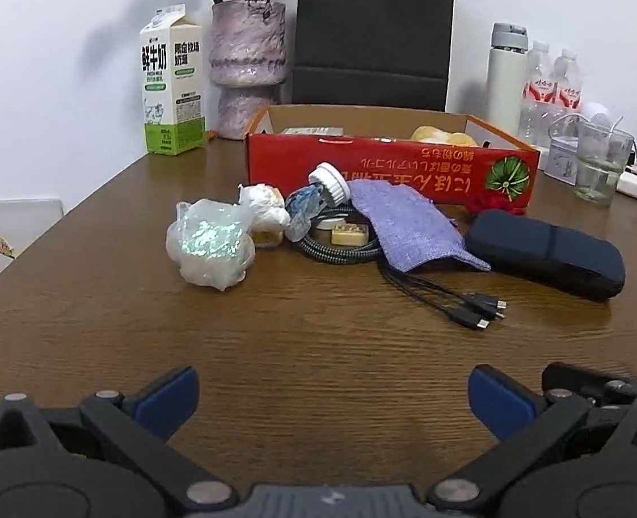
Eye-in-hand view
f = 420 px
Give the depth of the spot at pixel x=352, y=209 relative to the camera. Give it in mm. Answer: roughly 375 millimetres
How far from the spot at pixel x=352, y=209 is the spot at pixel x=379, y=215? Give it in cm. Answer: roughly 3.4 centimetres
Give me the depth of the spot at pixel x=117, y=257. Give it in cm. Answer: roughly 33.1 centimetres
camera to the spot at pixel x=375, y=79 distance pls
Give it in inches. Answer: roughly 25.0 inches
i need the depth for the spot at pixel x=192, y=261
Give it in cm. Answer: roughly 27.0 centimetres
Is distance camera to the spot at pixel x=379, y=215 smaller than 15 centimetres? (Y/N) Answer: N
